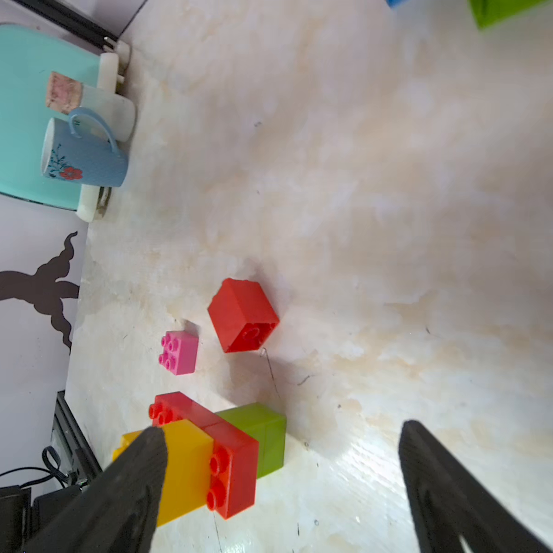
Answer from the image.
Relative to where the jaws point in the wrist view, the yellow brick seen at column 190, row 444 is 66mm down.
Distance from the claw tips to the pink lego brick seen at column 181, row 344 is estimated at 218mm.
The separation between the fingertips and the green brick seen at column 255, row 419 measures 120mm.
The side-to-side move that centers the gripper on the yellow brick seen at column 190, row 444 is 50mm left.
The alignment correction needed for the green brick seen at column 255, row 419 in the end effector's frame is 19mm left and 88mm down.
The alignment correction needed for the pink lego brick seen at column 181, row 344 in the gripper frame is 96mm left and 103mm down.
